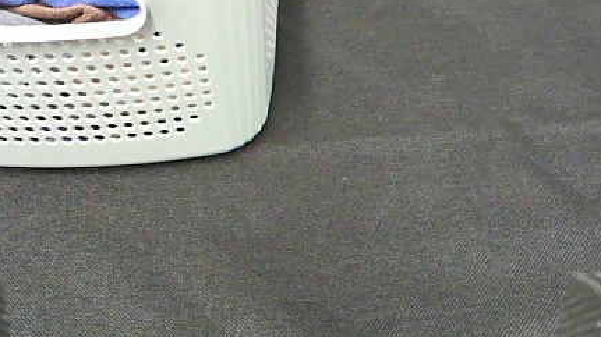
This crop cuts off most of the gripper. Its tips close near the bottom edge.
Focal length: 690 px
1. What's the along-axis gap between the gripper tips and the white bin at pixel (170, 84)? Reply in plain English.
Along the gripper's pointing direction, the white bin at pixel (170, 84) lies ahead of the fingertips by 298 millimetres.
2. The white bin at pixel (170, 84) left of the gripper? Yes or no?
Yes
